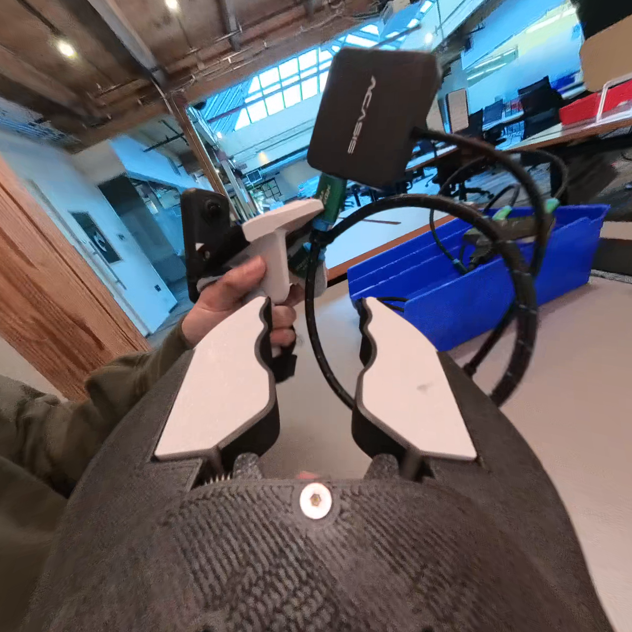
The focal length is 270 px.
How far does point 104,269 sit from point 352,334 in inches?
183.02

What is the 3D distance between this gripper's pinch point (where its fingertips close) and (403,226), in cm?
80.3

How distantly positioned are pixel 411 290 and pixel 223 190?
5198 millimetres

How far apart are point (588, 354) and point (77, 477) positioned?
1.738 feet

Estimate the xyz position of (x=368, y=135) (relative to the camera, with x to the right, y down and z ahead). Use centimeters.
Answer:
(2.8, -9.7, 14.2)

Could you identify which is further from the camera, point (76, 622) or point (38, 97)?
point (38, 97)

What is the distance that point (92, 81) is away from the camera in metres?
3.696

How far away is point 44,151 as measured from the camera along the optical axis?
3652 mm

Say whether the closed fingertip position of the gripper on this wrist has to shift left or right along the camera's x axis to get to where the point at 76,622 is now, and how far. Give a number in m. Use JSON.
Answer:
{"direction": "left", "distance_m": 0.034}

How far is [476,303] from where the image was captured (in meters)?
0.331

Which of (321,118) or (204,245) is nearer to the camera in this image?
(321,118)

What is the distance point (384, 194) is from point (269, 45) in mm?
2767

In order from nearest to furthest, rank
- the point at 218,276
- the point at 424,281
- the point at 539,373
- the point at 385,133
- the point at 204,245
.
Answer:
the point at 385,133, the point at 218,276, the point at 204,245, the point at 539,373, the point at 424,281

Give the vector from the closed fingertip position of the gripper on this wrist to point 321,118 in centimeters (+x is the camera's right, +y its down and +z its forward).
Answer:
(0.3, -10.6, 0.8)

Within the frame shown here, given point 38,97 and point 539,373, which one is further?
point 38,97

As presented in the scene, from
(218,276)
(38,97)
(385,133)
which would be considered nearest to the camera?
(385,133)

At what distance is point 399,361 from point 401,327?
21 mm

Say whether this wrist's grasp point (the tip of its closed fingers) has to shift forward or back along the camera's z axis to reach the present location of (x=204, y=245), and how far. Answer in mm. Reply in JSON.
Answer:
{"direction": "forward", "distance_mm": 101}

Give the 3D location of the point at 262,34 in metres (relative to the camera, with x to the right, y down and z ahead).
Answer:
(-0.794, -4.184, 3.935)

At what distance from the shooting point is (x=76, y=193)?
3.936 metres

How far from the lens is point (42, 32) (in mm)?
2809

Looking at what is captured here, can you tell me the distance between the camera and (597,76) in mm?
1288

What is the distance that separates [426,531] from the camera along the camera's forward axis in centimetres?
4.6

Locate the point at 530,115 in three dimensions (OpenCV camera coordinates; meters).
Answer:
(2.654, -2.475, 3.277)

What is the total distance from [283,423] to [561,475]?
281 millimetres

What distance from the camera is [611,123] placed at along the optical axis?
4.026 ft

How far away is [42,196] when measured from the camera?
3326 millimetres
